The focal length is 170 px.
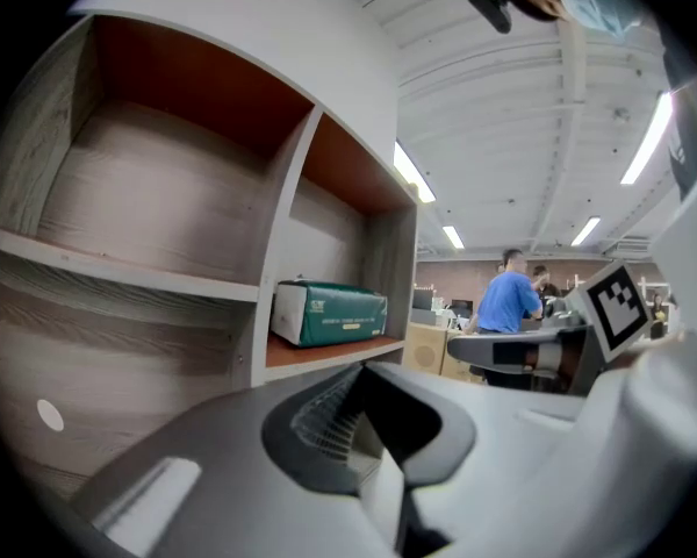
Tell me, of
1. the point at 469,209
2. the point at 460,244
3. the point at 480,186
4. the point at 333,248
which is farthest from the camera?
the point at 460,244

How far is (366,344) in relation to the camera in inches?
9.74

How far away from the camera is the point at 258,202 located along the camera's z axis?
197 millimetres

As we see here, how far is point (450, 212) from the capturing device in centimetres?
286.7

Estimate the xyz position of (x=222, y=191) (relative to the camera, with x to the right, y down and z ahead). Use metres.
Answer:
(-0.180, -0.124, 0.204)

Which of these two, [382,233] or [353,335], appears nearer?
[353,335]

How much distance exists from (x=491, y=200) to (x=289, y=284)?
11.029ft

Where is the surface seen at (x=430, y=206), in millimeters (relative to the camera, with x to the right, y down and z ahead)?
(1485, -1330, 2862)

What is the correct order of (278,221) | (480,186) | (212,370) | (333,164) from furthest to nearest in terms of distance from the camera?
(480,186), (333,164), (212,370), (278,221)

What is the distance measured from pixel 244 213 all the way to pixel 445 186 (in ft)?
9.499

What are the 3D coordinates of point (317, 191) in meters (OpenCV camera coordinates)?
(-0.060, -0.169, 0.315)

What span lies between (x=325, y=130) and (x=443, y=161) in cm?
240.6

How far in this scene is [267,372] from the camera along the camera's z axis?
127mm

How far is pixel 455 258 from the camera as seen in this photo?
4.088 meters

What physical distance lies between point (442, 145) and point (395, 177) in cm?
213.7

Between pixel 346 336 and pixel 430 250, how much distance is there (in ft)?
15.004

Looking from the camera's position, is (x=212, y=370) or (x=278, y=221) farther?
(x=212, y=370)

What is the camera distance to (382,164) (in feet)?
0.773

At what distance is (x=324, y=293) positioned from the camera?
20.2 cm

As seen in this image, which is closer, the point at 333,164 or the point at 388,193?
the point at 333,164

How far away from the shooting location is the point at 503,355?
0.362ft

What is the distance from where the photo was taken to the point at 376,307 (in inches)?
10.70

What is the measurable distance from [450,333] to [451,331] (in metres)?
0.047
